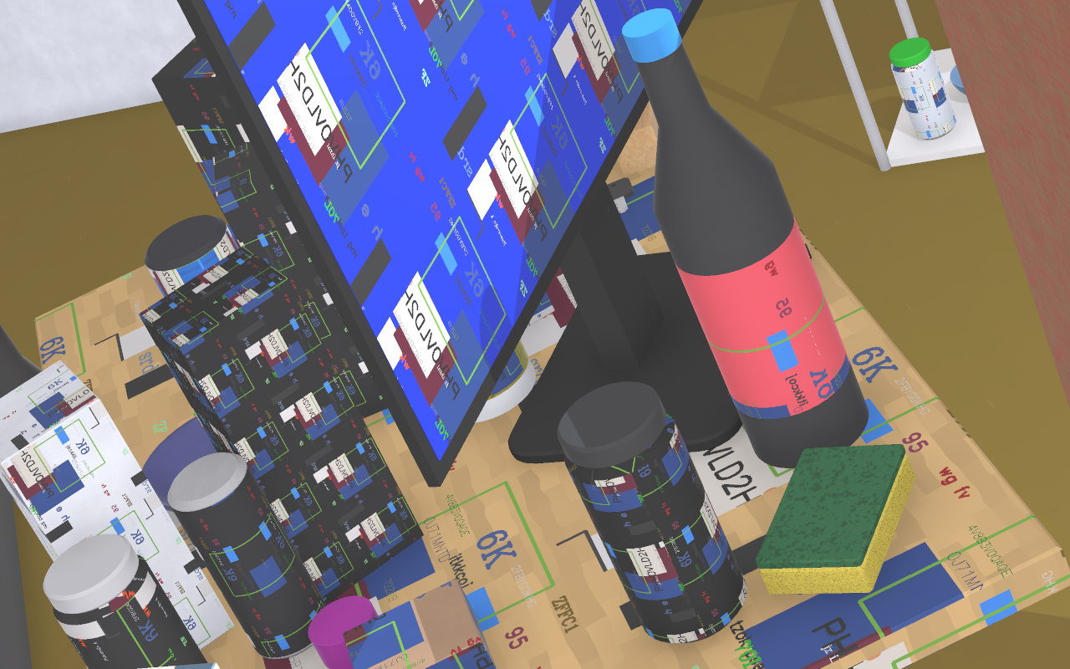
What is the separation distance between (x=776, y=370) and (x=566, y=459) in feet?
0.545

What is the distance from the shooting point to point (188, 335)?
147.0 cm

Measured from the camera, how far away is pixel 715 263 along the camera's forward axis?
1.419 m

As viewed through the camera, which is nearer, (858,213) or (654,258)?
(654,258)

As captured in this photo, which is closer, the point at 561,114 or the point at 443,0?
the point at 443,0

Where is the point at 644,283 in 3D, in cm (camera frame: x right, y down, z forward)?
(7.5, -3.5, 165.4)

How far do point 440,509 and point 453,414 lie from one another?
0.723 feet

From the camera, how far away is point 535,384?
1.688 meters

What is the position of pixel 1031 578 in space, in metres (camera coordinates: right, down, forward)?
(0.277, 0.136, 1.357)

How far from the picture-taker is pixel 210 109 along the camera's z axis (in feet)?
5.913

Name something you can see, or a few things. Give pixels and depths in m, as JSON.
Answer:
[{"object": "cylinder", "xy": [334, 627], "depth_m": 1.509}, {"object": "jar", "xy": [651, 512], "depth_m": 1.347}]

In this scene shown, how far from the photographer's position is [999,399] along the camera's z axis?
9.773 ft

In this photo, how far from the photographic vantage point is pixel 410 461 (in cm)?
167.0

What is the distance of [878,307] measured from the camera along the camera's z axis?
3.235 m

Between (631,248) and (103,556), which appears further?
(631,248)

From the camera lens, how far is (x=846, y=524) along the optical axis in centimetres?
139.4

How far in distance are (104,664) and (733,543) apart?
388 mm

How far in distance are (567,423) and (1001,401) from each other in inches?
67.25
